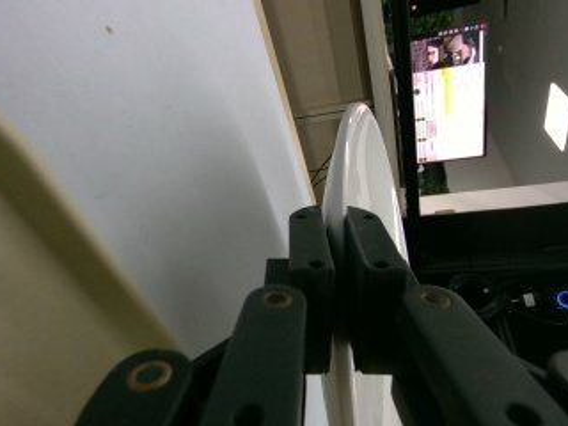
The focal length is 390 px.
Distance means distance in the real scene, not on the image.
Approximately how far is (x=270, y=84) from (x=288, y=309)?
25.0 centimetres

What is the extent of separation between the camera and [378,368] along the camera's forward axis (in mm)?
81

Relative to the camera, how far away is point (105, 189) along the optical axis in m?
0.12

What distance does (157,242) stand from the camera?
0.14 metres

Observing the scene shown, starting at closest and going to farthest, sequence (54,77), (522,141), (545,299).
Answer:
(54,77), (545,299), (522,141)

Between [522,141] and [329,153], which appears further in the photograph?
[522,141]

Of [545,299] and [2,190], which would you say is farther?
[545,299]

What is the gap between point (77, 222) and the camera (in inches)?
3.61

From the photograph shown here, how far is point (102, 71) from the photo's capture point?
4.76 inches

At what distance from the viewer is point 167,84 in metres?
0.15

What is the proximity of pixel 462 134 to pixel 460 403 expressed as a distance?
1.81m

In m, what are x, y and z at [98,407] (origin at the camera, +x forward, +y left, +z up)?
(0.049, 0.023, -0.024)

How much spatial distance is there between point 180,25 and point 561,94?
3.98m

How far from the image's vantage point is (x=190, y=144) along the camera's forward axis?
6.69 inches

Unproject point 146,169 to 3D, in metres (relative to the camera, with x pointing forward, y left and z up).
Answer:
(0.138, 0.048, 0.015)

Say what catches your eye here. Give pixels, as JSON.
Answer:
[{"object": "plate", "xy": [357, 167]}]

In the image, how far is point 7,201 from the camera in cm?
8.3

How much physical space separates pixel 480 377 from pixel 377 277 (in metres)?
0.03
